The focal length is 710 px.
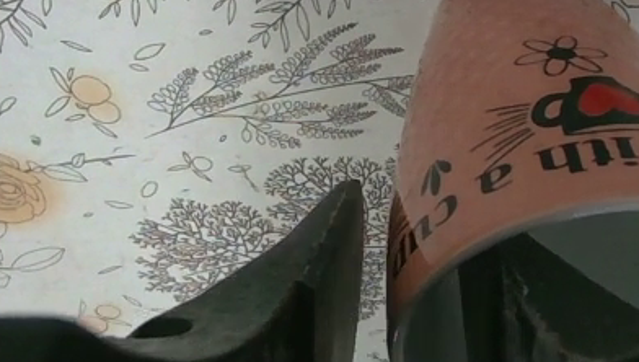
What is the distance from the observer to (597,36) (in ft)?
0.408

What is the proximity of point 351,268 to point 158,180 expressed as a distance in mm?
107

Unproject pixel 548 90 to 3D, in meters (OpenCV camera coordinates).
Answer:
(0.037, -0.015, 0.110)

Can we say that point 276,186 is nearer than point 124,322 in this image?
Yes

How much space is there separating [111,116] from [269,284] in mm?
124

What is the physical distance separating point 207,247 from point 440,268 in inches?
5.76

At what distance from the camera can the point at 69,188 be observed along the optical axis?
0.724 feet

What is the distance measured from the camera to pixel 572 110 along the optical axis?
0.104m

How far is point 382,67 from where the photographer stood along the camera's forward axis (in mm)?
183

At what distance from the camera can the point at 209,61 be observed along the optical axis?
0.186 meters

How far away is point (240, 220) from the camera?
227mm

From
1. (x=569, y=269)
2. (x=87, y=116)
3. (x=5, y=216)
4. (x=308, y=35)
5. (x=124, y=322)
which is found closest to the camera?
(x=569, y=269)

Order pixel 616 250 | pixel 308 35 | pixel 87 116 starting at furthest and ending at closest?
pixel 87 116 > pixel 308 35 > pixel 616 250

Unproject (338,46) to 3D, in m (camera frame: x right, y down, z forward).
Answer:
(0.005, -0.035, 0.180)

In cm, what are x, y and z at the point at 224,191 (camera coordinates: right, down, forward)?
(-2.8, 0.3, 21.9)

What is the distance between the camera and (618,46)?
0.398 ft

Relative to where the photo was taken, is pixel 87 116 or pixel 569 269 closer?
pixel 569 269

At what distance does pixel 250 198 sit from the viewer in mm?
220

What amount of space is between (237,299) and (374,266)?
155 mm

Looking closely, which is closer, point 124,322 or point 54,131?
point 54,131

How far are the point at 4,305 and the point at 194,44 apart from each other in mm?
135

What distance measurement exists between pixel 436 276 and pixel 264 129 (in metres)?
0.108

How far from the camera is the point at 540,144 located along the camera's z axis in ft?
0.329
